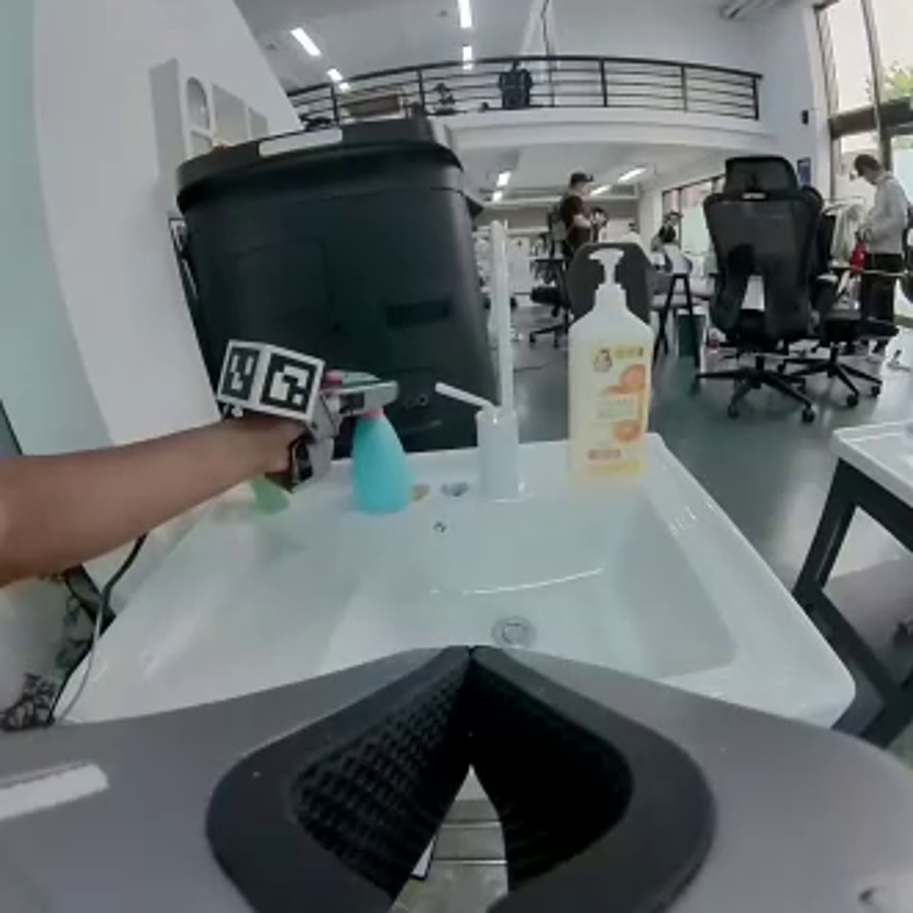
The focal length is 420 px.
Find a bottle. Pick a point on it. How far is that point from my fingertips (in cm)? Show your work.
Where the fingertips would meet: at (447, 634), depth: about 10.7 cm
Bottle: at (613, 346), depth: about 48.3 cm
Forward = object depth - fingertip depth = 48.3 - 10.7 = 37.6 cm
Right of the fingertips: about 17.7 cm
Down from the fingertips: about -16.4 cm
Total distance = sqrt(forward^2 + right^2 + down^2) = sqrt(37.6^2 + 17.7^2 + (-16.4)^2) = 44.7 cm
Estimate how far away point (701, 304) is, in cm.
290.4
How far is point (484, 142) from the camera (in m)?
5.222
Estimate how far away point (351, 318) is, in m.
0.714
